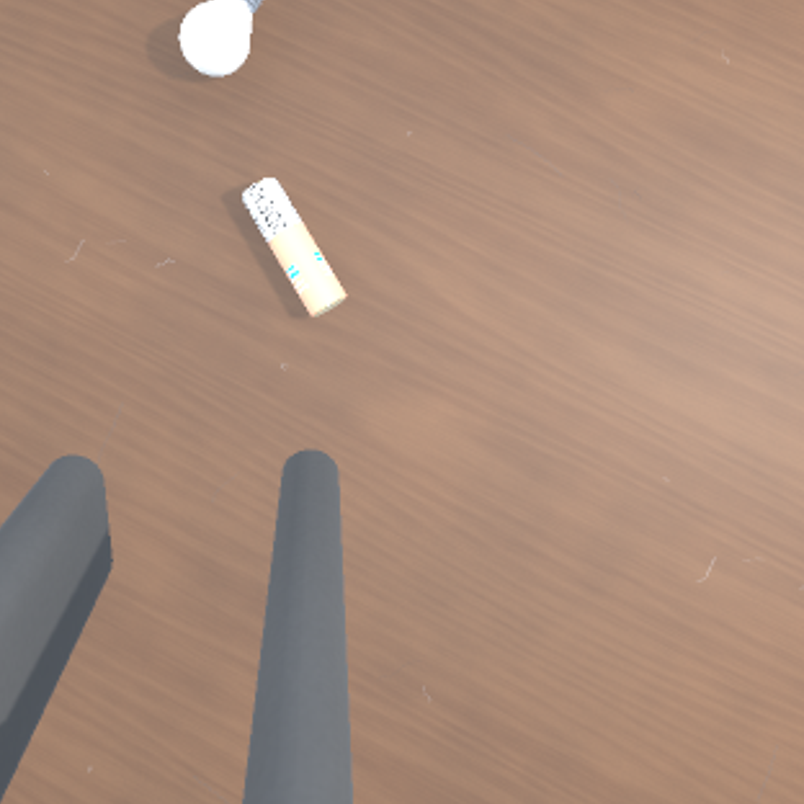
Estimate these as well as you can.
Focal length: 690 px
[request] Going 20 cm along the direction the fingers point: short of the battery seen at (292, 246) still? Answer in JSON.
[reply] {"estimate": false}
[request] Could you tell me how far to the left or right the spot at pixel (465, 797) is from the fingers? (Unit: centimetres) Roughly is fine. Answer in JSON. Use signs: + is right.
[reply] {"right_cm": 6}
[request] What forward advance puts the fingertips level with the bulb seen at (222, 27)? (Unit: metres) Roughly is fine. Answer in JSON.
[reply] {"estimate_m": 0.16}
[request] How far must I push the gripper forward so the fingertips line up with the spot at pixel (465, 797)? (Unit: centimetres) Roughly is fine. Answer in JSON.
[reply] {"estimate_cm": 9}
